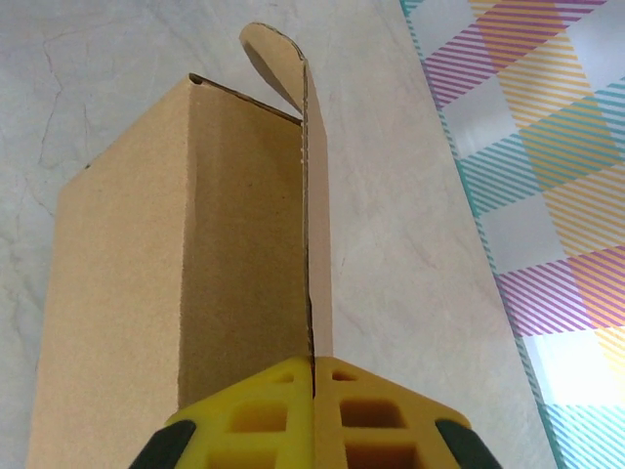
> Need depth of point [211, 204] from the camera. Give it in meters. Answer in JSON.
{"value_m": 0.102}
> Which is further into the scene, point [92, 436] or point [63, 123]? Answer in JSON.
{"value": "point [63, 123]"}
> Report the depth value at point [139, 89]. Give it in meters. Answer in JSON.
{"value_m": 0.294}
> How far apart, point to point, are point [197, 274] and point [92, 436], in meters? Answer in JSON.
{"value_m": 0.076}
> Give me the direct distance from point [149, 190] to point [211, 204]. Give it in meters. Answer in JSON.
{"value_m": 0.026}
